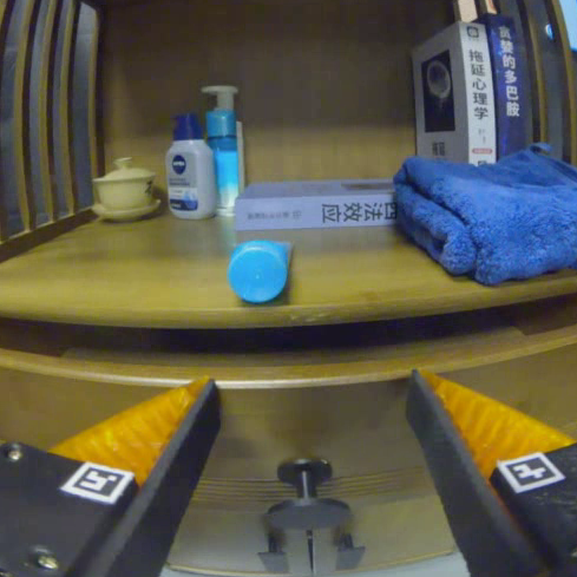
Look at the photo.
- Using the blue pump bottle at (223, 138) as the anchor, say whether the flat grey book is right or left of it in the image.
(1) left
(2) right
- (2)
- In the robot's view, is the blue tube wider than 80 mm?
(1) Yes
(2) No
- (2)
- With the blue tube as the goal, is the required motion of the small lidded cup to the left or to the right in the image?
(1) right
(2) left
- (1)
- Which way, left or right, should the folded blue towel at (520, 215) be dragged across the image to reach the flat grey book?
(1) right
(2) left
- (2)
- Relative position in the image: is the white bottle at (190, 171) right or left of the folded blue towel at (520, 215)?
(1) right
(2) left
- (2)
- Would a robot that picked up the small lidded cup and carried it to the folded blue towel at (520, 215) need to move it farther from the camera or closer to the camera?
(1) closer
(2) farther
- (1)
- Which way does the folded blue towel at (520, 215) need to move relative to the camera to reach the blue pump bottle at (223, 138), farther or closer?
(1) farther
(2) closer
- (1)
- In the photo, compared with the blue tube, is the blue pump bottle at (223, 138) down or up?
(1) down
(2) up
- (2)
